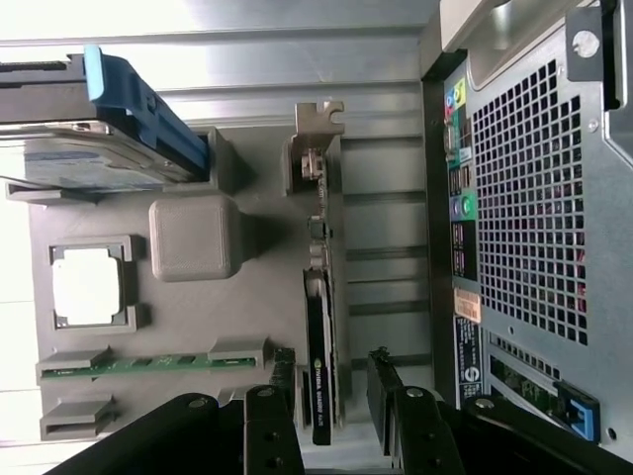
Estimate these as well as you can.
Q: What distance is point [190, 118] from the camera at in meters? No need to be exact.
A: About 0.28 m
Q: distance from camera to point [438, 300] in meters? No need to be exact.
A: About 0.27 m
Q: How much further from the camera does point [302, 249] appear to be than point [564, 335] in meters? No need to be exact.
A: About 0.12 m
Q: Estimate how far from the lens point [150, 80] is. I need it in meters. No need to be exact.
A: About 0.27 m
